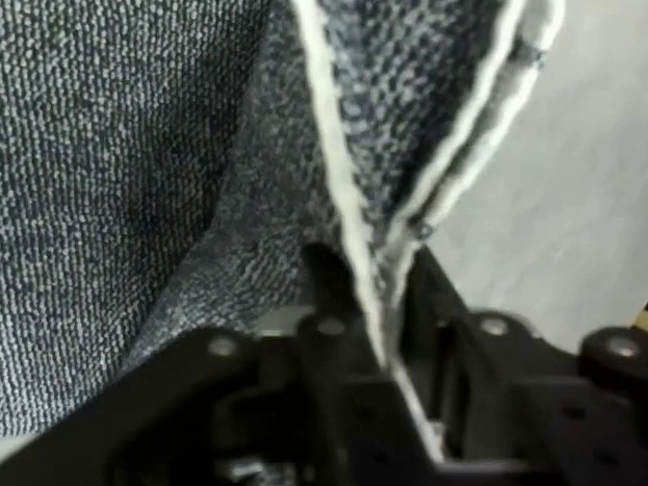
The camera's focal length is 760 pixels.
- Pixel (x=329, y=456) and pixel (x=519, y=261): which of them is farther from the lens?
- Pixel (x=519, y=261).
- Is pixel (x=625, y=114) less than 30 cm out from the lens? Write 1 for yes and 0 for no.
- 0
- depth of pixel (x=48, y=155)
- 25.4 cm.
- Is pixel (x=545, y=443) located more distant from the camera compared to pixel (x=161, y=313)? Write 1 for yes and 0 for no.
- 0
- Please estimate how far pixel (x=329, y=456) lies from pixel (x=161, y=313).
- 22.3 cm.
